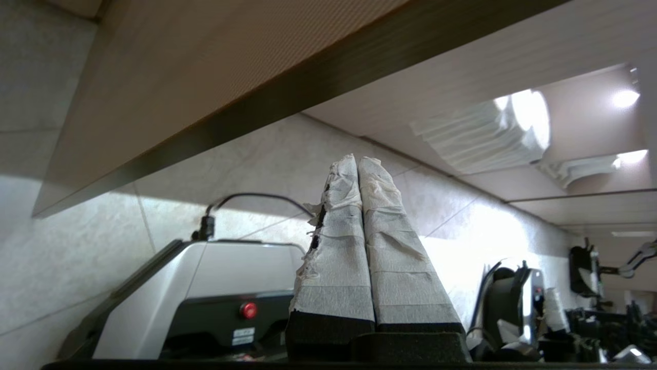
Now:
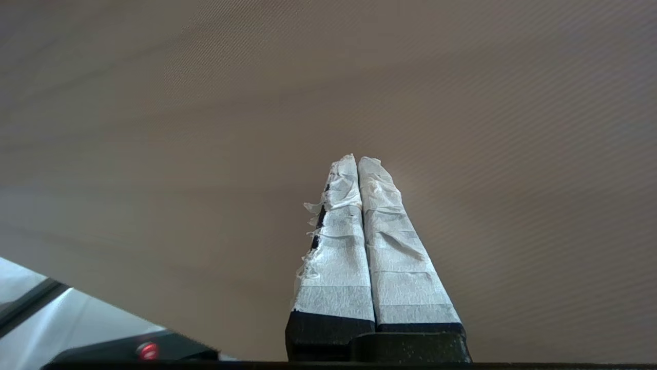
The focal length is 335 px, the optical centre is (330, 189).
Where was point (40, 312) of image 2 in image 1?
[172, 263]
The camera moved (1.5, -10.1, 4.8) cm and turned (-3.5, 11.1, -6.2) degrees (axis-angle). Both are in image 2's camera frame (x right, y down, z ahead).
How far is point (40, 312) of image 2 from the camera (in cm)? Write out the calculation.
Same point in image 1: (172, 263)
Lens distortion: small
With the camera's turn undone = (172, 263) rotated by (3.5, -11.1, 6.2) degrees = (79, 226)
Parallax in y = 226 - 312 = -86 px
Pixels from centre = 226 - 189 = 37 px
Depth = (focal length × move down - pixels from centre × move ahead) / parallax = (335 × (-10.1) - 37 × 4.8) / (-86) = (-3383.5 - 177.6) / (-86) = -3561.1 / (-86) = 41.4 cm
